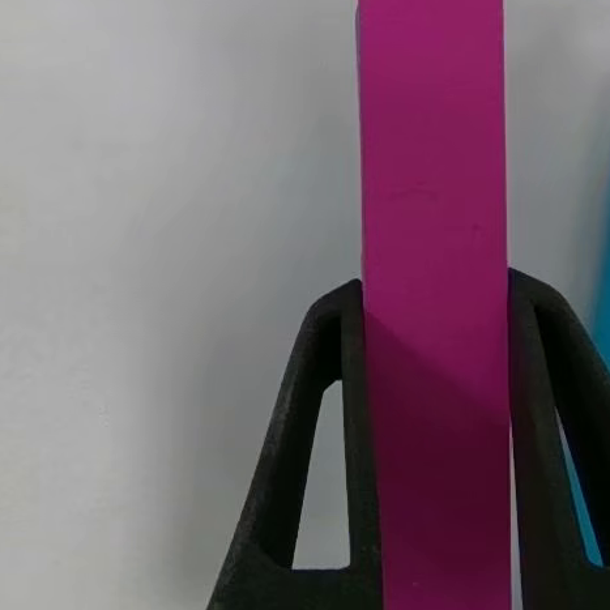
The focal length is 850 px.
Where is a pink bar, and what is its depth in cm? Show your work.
Location: (431, 254)
Edge pixels: (362, 291), (508, 288)
Size in pixels = sqrt((508 - 362)^2 + (291 - 288)^2) = 146 px
True size ≈ 2.1 cm
Depth = focal length * true size / size in pixels = 850 * 2.1 / 146 = 12.2 cm
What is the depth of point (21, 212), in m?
0.163
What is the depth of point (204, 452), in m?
0.164
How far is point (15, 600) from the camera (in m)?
0.159
